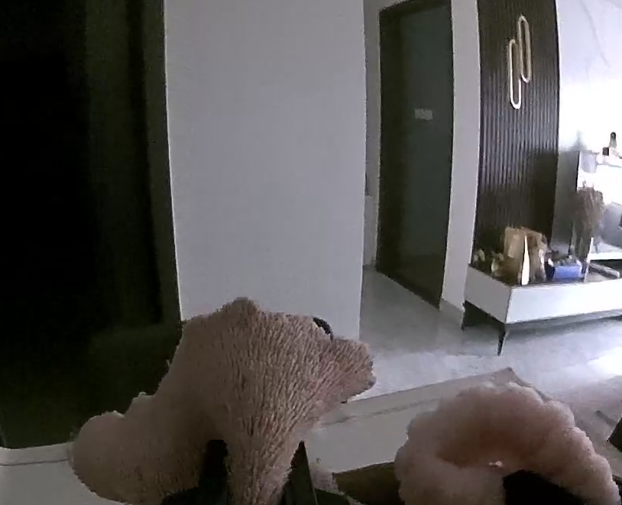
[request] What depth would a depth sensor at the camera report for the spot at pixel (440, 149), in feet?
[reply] 9.8 ft
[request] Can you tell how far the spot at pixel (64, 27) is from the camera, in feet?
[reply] 3.9 ft
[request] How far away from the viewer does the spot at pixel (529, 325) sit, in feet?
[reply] 7.9 ft
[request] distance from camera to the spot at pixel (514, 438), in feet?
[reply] 0.5 ft
